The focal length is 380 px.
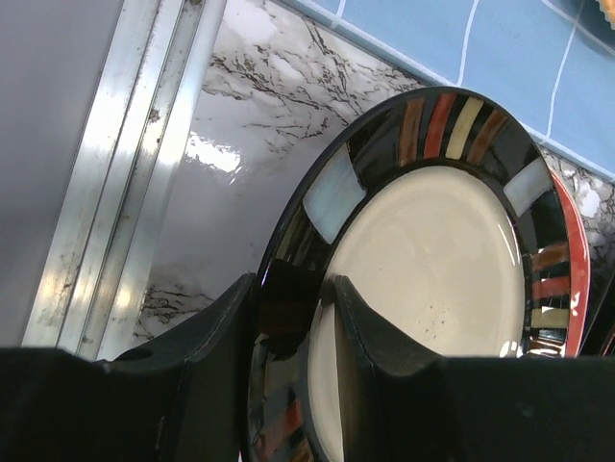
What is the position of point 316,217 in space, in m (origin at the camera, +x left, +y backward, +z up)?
(-0.002, -0.134, 0.007)

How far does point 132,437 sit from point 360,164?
0.115 metres

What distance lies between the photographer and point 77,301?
191mm

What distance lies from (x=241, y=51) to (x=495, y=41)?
15.9 cm

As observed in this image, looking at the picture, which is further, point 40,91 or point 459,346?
point 459,346

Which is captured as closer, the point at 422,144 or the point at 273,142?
the point at 422,144

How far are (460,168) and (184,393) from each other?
0.540 feet

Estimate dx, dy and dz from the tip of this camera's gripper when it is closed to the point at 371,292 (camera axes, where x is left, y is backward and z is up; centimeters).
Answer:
(-3.4, -2.3, -0.7)

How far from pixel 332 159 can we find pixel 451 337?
0.126 metres

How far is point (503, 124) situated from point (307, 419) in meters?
0.161

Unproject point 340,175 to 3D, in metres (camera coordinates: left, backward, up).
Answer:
(-0.011, -0.136, 0.022)

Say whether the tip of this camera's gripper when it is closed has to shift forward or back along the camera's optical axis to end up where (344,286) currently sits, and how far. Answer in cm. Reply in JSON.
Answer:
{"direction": "back", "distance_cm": 2.5}

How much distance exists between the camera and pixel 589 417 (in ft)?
0.097

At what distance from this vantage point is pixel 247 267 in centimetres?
19.9

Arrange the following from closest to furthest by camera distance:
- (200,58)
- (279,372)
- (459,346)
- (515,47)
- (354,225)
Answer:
(279,372) < (354,225) < (200,58) < (459,346) < (515,47)

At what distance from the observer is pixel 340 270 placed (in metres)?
0.155

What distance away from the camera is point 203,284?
0.632 ft

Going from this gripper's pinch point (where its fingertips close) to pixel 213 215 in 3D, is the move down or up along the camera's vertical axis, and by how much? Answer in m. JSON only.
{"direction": "up", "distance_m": 0.029}

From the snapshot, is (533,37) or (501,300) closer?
(501,300)

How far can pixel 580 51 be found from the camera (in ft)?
0.847

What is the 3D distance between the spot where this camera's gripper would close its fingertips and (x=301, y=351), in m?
0.026

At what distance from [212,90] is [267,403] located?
14.1cm

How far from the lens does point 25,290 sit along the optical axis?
181 millimetres

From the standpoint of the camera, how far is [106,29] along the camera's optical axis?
175 mm

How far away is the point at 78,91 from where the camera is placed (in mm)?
174

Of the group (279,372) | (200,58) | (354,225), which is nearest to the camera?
(279,372)

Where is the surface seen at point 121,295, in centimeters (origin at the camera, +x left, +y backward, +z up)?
(9.8, -19.4, -3.1)
